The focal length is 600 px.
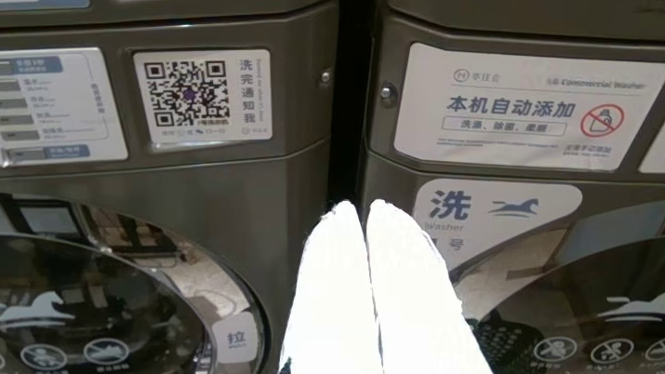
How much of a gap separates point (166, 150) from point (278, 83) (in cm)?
11.3

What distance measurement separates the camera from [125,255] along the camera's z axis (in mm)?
603

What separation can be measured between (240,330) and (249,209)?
20.9 cm

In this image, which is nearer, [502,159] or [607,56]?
[607,56]

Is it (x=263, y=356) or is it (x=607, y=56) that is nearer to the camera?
(x=607, y=56)

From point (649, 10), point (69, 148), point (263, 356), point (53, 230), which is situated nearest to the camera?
point (649, 10)

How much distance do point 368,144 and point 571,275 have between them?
28.8 cm

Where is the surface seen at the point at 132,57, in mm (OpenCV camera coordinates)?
(-148, -94, 445)

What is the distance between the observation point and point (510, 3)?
426mm

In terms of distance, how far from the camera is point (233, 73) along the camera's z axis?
1.541ft

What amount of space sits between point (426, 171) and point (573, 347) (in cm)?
39.6

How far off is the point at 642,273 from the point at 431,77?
384mm

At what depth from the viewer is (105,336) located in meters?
0.703

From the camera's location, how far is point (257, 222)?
592 mm

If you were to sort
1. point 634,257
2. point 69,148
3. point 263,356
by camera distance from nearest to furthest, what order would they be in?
point 69,148 < point 634,257 < point 263,356

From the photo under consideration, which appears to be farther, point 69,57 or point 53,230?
point 53,230

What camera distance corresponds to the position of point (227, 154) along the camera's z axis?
0.525 m

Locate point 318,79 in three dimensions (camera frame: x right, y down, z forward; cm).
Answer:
(-1.3, -8.7, 50.7)

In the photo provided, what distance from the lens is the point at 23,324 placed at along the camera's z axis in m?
0.668

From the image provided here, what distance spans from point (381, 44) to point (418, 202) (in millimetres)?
152

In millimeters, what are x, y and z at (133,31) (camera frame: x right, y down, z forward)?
(-142, -109, 431)

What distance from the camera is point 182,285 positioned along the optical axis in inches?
25.56

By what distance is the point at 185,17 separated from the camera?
0.430m
